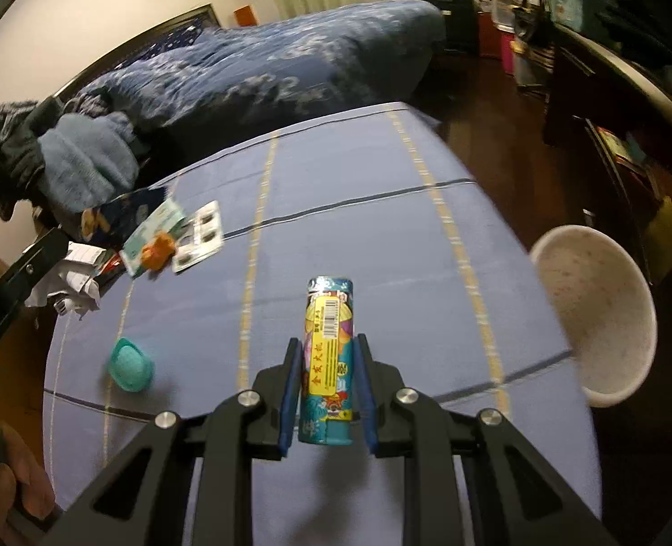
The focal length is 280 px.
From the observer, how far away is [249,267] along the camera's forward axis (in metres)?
0.217

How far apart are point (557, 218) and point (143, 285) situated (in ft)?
3.654

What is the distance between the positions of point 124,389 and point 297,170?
0.278 m

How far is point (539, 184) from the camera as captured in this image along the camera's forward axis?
32.70 inches

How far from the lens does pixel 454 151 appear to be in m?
1.015

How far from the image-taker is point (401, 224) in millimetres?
208

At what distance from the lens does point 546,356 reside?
0.427 ft

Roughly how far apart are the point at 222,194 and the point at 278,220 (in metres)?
0.100

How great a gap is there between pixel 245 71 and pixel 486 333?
0.608 metres

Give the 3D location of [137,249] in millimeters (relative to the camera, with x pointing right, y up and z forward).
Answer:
(-221, 26, 251)

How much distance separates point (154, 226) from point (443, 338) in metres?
0.295

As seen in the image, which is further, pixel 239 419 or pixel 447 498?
pixel 239 419

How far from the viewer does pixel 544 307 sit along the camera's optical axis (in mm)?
146

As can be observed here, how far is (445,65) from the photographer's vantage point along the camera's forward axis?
1626mm

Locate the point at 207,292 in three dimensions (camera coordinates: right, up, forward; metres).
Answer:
(-0.106, -0.016, 0.213)

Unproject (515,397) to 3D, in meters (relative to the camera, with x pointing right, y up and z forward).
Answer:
(0.104, -0.071, 0.124)

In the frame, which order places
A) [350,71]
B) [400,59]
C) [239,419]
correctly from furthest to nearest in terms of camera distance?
[400,59], [350,71], [239,419]

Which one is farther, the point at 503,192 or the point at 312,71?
the point at 503,192

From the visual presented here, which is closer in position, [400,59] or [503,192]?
[400,59]

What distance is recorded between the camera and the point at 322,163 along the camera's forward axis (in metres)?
0.274

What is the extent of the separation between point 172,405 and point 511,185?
112.7 centimetres

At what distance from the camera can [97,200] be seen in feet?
1.598

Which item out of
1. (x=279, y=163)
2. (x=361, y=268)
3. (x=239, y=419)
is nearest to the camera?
(x=239, y=419)
